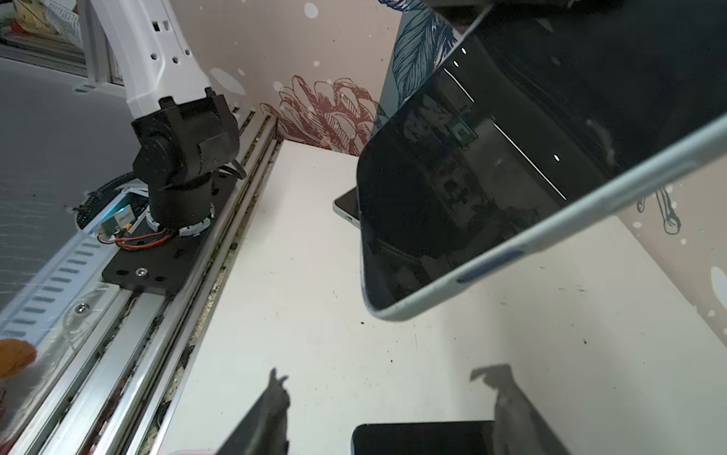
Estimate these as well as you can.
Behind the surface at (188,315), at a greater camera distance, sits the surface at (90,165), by 0.104 m.
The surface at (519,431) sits 0.079 m from the camera.
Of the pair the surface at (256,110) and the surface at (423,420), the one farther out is the surface at (256,110).
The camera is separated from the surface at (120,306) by 0.377 m.
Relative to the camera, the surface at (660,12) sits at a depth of 0.071 m.
